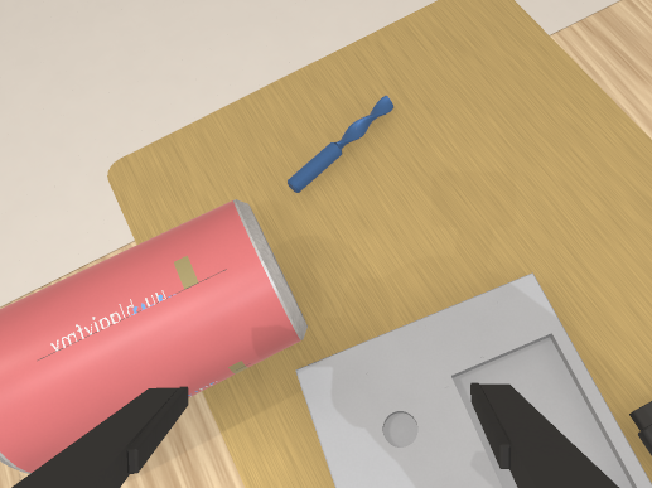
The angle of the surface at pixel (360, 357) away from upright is 90 deg.
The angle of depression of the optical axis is 64 deg.
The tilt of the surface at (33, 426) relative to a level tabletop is 50 deg.
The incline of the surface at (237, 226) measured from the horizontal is 13 deg.
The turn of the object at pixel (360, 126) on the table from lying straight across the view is 44 deg.
